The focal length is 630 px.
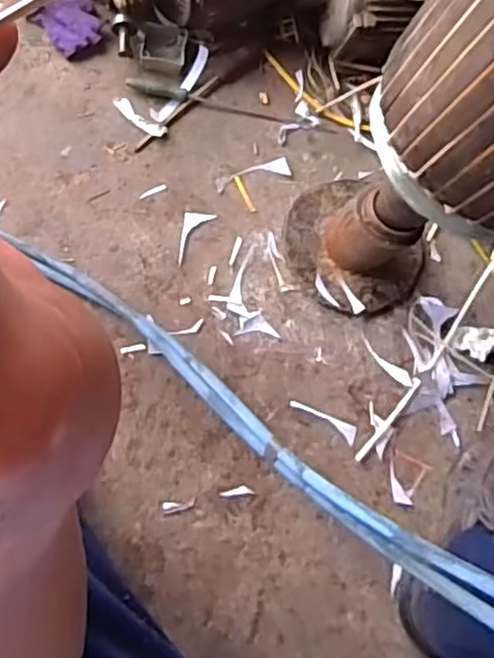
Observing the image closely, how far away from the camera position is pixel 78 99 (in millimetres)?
926

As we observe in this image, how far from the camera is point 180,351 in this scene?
85.5 centimetres

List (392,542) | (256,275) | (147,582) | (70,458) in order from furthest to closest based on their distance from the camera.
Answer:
(256,275), (147,582), (392,542), (70,458)

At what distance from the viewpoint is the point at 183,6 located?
0.882m

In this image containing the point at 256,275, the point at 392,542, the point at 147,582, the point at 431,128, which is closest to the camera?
the point at 431,128

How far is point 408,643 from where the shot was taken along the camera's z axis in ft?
2.981

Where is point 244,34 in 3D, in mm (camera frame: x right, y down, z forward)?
(2, -486, 985)

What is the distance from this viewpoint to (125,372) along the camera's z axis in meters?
0.891

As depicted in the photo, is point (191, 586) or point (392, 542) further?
point (191, 586)

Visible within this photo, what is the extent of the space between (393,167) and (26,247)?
521 millimetres

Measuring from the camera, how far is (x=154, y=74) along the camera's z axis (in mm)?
955

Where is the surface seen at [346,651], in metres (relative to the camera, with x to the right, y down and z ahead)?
(0.102, 0.356, 0.898)

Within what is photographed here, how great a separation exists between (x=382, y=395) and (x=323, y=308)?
0.440 feet

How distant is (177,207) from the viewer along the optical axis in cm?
94.2

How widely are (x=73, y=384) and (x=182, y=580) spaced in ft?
2.667

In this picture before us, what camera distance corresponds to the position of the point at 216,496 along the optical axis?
893 mm

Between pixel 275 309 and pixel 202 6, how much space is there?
0.459 metres

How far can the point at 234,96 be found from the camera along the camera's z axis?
99.0 centimetres

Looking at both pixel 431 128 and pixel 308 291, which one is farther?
pixel 308 291

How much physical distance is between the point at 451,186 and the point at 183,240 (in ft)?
1.544

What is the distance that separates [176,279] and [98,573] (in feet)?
1.796

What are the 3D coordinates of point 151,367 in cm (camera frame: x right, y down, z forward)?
(-13.4, 4.6, 89.6)

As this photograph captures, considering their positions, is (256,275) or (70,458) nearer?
(70,458)
